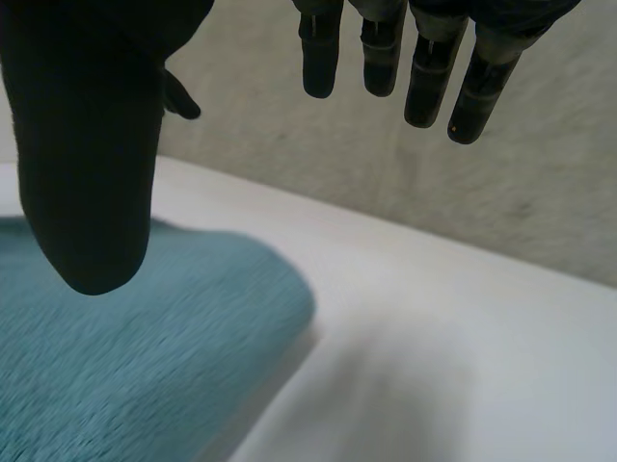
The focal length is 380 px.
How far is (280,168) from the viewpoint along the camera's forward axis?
725mm

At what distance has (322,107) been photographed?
65.5 cm

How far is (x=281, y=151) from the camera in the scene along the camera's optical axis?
71.6 cm

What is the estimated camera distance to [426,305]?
43.1 centimetres

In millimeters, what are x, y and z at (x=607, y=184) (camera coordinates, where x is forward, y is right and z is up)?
(481, 387, 56)

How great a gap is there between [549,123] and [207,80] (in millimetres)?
609

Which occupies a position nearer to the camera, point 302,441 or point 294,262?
point 302,441

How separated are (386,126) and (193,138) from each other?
1.411 feet

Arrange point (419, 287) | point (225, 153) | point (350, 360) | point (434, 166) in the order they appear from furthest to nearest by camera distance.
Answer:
point (225, 153) > point (434, 166) > point (419, 287) > point (350, 360)

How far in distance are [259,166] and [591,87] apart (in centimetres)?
52.9

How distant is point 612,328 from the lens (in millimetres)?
418

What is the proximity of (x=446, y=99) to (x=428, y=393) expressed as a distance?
0.416 meters

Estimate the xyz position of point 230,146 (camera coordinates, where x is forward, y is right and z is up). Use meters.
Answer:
(0.772, -0.151, 0.165)

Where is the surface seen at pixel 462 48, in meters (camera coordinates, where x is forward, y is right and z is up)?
(0.529, 0.221, 0.252)

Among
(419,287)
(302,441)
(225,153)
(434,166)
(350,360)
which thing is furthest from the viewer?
(225,153)

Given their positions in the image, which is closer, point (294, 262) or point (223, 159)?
point (294, 262)

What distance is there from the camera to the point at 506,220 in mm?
548

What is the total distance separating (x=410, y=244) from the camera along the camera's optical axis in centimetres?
56.3

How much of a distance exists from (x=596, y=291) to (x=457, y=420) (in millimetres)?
327

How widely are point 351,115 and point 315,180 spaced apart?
0.130 meters

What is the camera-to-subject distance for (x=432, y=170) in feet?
1.924

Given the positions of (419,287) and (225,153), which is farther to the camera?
(225,153)

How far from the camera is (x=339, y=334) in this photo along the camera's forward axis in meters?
0.378
